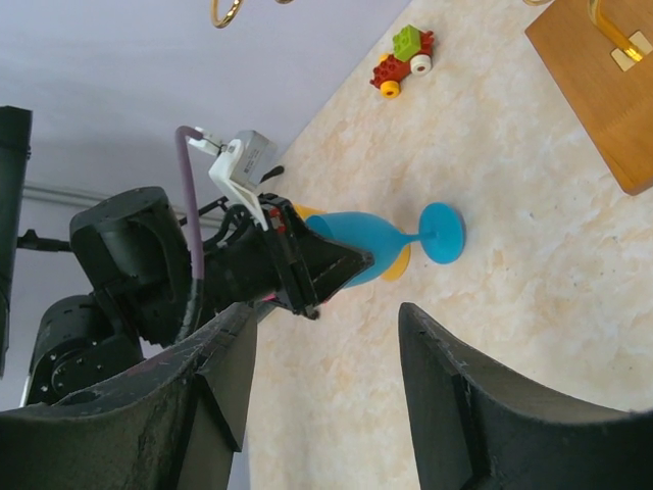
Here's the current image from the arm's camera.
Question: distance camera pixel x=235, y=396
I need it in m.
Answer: 0.116 metres

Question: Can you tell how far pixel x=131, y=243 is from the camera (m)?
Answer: 0.298 metres

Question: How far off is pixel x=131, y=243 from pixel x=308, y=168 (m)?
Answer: 0.578 metres

